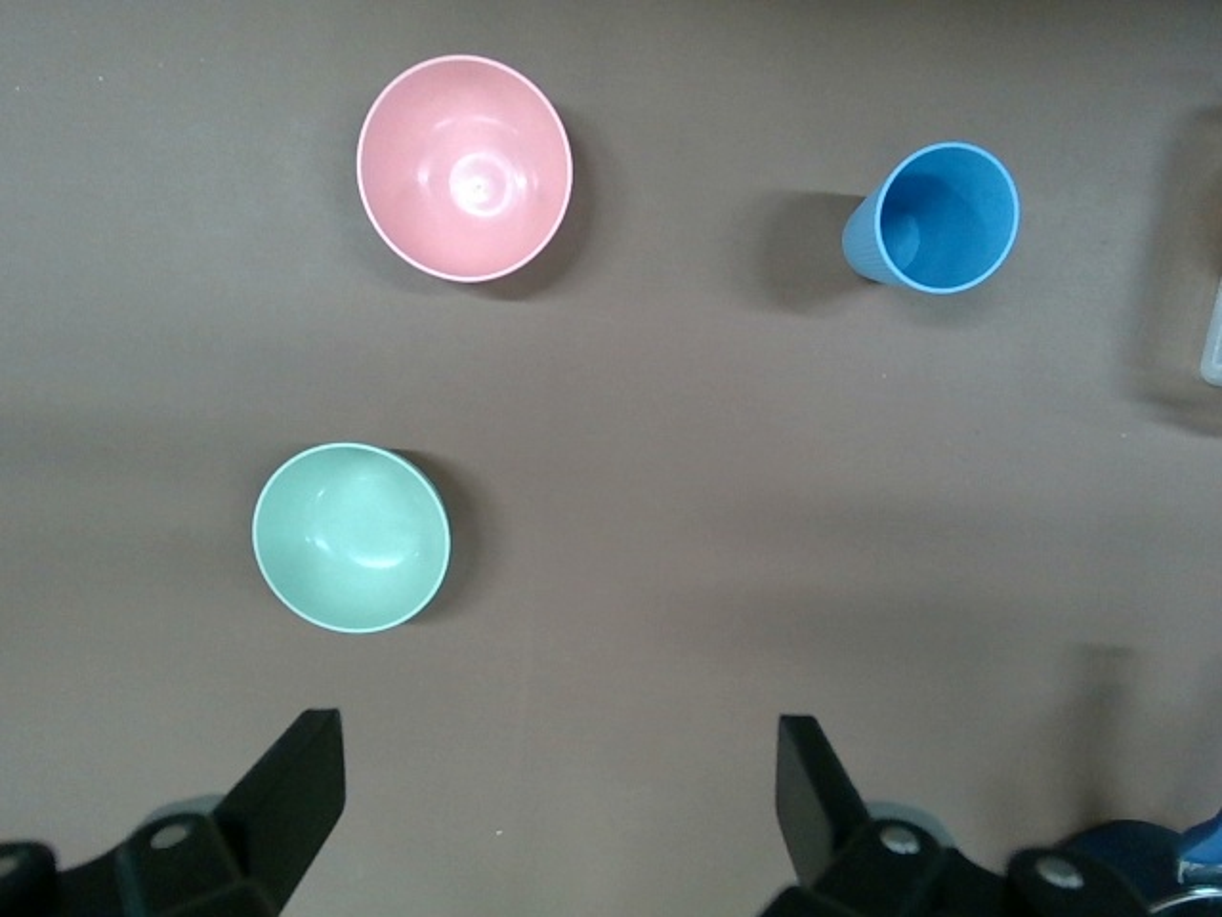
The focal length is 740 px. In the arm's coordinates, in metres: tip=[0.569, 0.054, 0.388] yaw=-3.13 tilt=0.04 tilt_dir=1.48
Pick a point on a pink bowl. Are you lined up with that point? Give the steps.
Pink bowl: at (464, 157)
Where the gripper would land: (598, 462)
Gap right in the picture ≈ -0.088 m
Gap up in the picture ≈ 0.214 m
Picture right, in the arm's axes = (cos(yaw), sin(yaw)) = (cos(-3.13), sin(-3.13)) = (-1.000, -0.012)
Picture up, in the arm's axes = (-sin(yaw), cos(yaw)) = (0.012, -1.000)
Move = gap right * picture right + gap up * picture up = -0.088 * (-1.000, -0.012) + 0.214 * (0.012, -1.000) = (0.091, -0.213) m
New position = tip + move = (0.569, 0.054) + (0.091, -0.213) = (0.660, -0.159) m
Length of the move = sqrt(0.091^2 + (-0.213)^2) = 0.232 m
Lined up (within 0.02 m)? 0.232 >= 0.02, so no
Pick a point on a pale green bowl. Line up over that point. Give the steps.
Pale green bowl: at (350, 526)
Where the gripper would land: (598, 462)
Gap right in the picture ≈ -0.186 m
Gap up in the picture ≈ -0.045 m
Picture right, in the arm's axes = (cos(yaw), sin(yaw)) = (cos(-3.13), sin(-3.13)) = (-1.000, -0.012)
Picture up, in the arm's axes = (-sin(yaw), cos(yaw)) = (0.012, -1.000)
Move = gap right * picture right + gap up * picture up = -0.186 * (-1.000, -0.012) + (-0.045) * (0.012, -1.000) = (0.185, 0.047) m
New position = tip + move = (0.569, 0.054) + (0.185, 0.047) = (0.754, 0.101) m
Length of the move = sqrt(0.185^2 + 0.047^2) = 0.191 m
Lined up already (within 0.02 m)? 0.191 >= 0.02, so no
